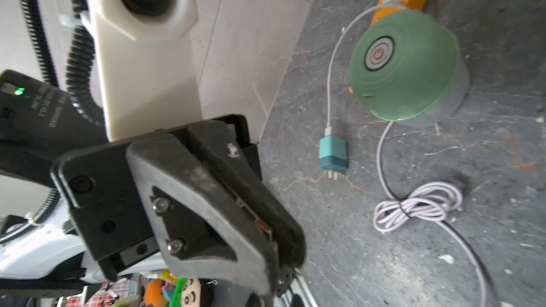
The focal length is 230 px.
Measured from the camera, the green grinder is 18.5 cm away.
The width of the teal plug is 4.5 cm.
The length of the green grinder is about 12.2 cm.
